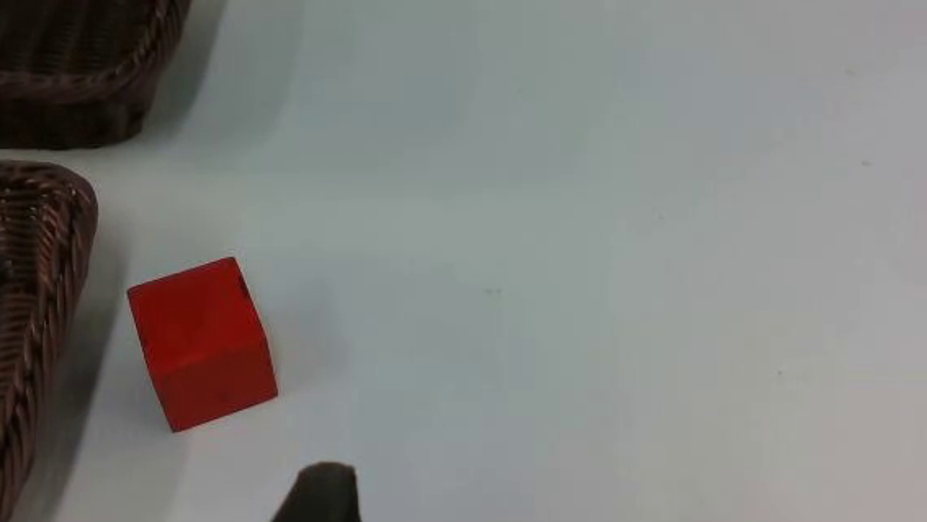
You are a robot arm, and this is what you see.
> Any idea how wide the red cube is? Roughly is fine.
0.05 meters
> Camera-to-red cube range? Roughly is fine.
0.41 meters
